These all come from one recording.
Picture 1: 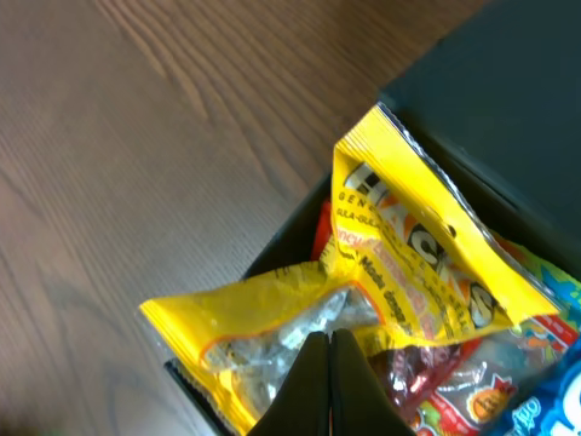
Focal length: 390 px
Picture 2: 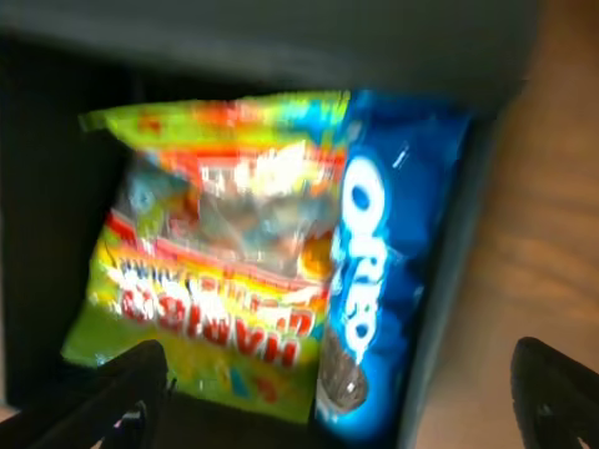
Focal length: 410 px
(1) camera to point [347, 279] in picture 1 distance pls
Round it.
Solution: That's 17 cm.
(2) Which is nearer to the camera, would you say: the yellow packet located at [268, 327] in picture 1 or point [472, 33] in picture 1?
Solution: The yellow packet located at [268, 327] in picture 1.
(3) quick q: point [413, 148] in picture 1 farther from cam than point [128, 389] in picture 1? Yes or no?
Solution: No
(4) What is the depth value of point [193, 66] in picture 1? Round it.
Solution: Maybe 33 cm.
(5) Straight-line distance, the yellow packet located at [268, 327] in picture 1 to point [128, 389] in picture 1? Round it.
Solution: It's about 24 cm.
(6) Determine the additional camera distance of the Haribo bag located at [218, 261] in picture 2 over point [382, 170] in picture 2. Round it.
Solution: Looks like 6 cm.
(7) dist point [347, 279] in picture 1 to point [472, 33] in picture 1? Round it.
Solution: Just about 14 cm.
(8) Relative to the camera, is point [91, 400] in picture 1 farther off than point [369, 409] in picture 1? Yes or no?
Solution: Yes
